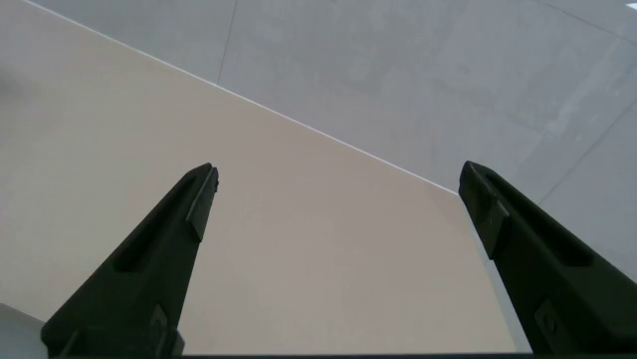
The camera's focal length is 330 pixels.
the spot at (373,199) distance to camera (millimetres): 512
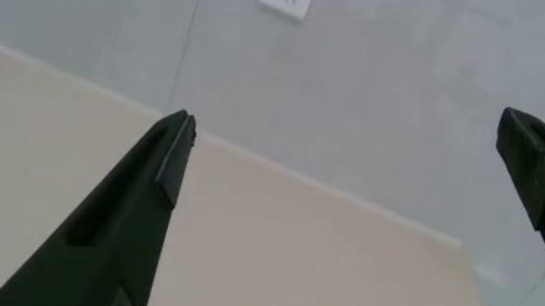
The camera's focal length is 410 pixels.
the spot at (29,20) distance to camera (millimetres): 715
